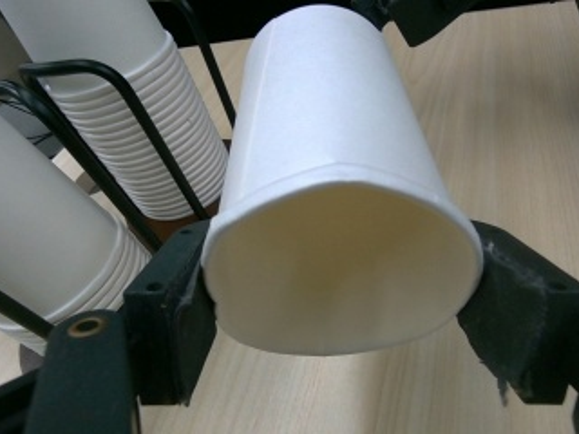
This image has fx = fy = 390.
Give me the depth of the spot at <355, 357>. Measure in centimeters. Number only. 18.6
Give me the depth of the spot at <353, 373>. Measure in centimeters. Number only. 18.1
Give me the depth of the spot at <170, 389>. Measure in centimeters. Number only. 7.2
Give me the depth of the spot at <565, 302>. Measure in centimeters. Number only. 6.2
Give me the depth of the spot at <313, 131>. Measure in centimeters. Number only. 6.8
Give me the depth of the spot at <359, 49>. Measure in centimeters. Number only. 9.3
